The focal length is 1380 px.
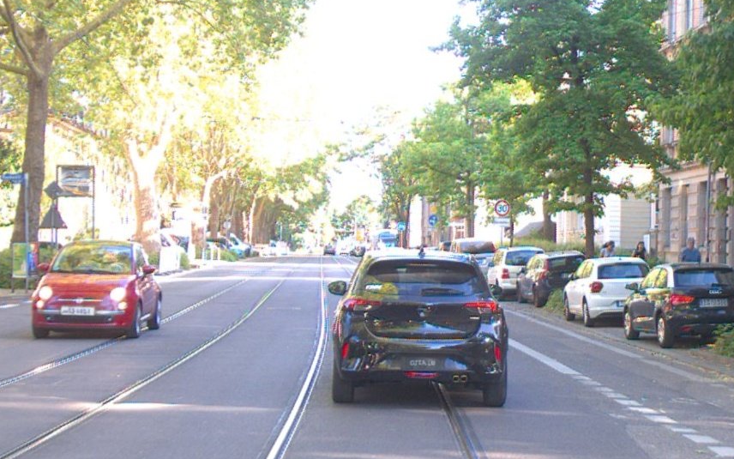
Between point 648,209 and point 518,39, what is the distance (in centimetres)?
2600

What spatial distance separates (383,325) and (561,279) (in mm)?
26586

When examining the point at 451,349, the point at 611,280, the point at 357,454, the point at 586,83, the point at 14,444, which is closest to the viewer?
the point at 357,454

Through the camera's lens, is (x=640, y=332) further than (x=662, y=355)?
Yes

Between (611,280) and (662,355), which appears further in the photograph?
(611,280)

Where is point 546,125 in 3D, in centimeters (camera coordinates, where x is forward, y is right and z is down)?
(3367, 440, -241)

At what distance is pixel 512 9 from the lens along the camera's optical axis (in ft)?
111

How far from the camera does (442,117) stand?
79643 mm

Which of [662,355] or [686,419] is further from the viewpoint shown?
[662,355]

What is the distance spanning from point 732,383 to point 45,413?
8.69 m

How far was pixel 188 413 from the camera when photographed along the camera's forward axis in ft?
40.9

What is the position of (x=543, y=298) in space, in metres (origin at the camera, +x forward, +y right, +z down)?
(39.11, 5.01, 1.87)

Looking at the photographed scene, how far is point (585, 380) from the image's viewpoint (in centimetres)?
1625

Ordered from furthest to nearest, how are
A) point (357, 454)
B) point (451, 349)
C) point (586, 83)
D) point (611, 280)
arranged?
point (586, 83) → point (611, 280) → point (451, 349) → point (357, 454)

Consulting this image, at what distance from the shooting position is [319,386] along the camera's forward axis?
49.6 ft

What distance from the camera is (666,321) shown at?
23.6 metres

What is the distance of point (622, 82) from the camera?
33.3 m

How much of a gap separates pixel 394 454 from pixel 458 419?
216 cm

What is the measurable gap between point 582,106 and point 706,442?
22936 mm

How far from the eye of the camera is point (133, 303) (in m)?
22.4

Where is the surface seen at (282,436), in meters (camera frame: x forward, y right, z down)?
(11.25, -0.67, 1.59)

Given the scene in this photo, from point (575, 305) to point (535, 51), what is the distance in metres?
7.40

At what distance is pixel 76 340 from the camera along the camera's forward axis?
2171cm
